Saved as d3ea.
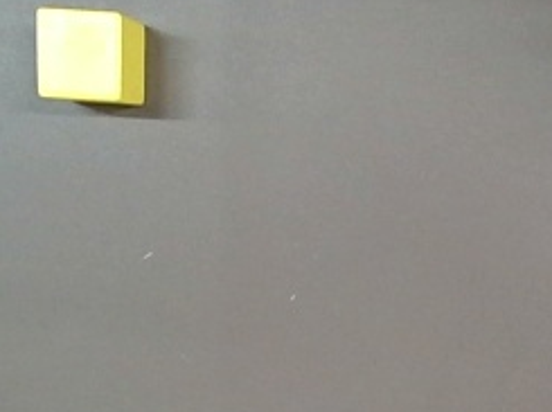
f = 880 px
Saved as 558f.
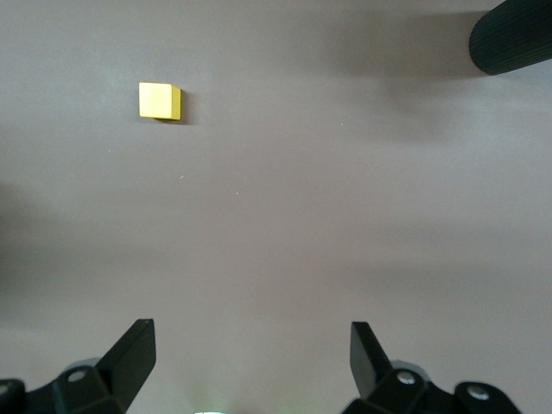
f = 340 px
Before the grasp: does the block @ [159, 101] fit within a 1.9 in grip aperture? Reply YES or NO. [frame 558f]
NO
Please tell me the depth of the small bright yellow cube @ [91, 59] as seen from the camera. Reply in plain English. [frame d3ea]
About 19.8 in from the camera.
